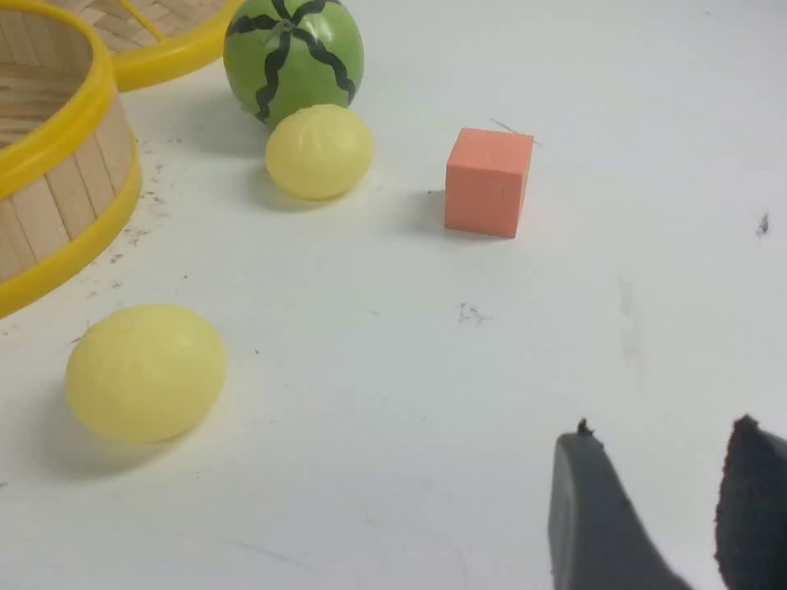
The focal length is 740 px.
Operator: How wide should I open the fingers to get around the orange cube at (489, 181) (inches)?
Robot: 1.4 inches
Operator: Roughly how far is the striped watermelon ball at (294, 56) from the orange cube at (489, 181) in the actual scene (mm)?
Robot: 120 millimeters
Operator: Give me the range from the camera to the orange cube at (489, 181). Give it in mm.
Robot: 326 millimeters
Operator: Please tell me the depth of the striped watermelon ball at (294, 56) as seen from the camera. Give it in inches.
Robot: 14.5 inches
